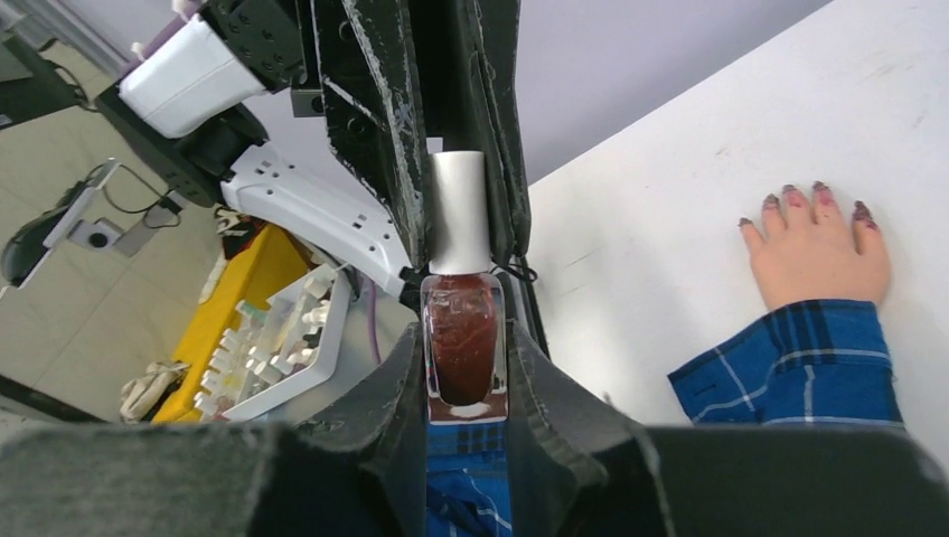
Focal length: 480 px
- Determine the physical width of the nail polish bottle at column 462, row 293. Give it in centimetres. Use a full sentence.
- In reality, the nail polish bottle at column 462, row 293 is 1.7 centimetres wide.
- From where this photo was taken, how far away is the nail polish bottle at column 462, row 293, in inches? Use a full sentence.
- The nail polish bottle at column 462, row 293 has a depth from the camera of 4.5 inches.
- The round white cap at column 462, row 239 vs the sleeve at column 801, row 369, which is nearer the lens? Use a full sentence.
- Comparing the round white cap at column 462, row 239 and the sleeve at column 801, row 369, the smaller distance from the camera belongs to the round white cap.
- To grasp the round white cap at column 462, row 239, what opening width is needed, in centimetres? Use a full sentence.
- The round white cap at column 462, row 239 has a width of 1.3 centimetres.
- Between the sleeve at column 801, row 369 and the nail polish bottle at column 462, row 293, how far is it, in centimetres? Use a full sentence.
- Taking depth into account, the nail polish bottle at column 462, row 293 and the sleeve at column 801, row 369 are 28.3 centimetres apart.
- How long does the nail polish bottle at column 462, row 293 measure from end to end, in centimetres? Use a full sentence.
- Tip to tip, the nail polish bottle at column 462, row 293 measures about 6.0 centimetres.
